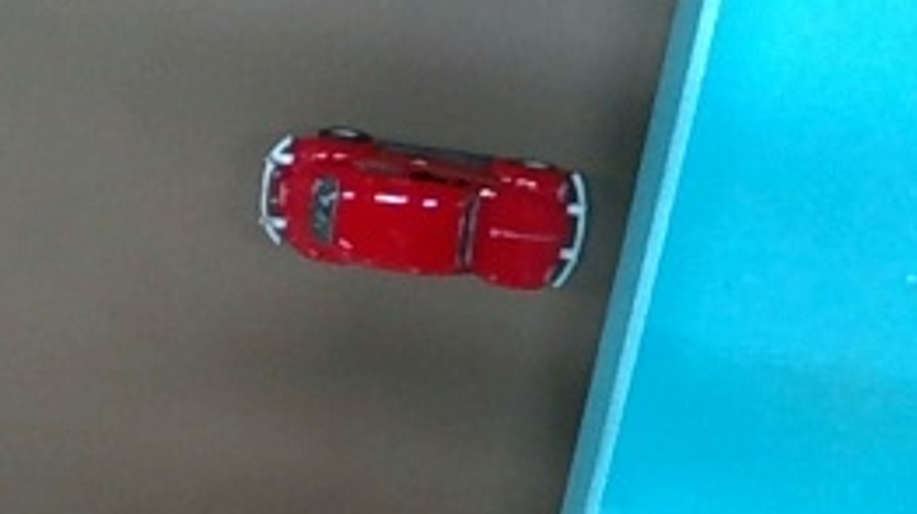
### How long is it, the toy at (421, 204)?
5 inches

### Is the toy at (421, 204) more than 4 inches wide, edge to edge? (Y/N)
N

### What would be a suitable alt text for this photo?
A small red toy car seen from above on a brownish-grey surface, near a bright blue object.

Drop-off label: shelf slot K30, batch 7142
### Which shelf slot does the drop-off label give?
Slot K30

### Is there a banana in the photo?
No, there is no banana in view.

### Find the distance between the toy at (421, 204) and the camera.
18 inches

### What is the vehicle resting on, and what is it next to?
The red toy car is on a brownish-grey surface, next to a bright blue object with a straight edge.

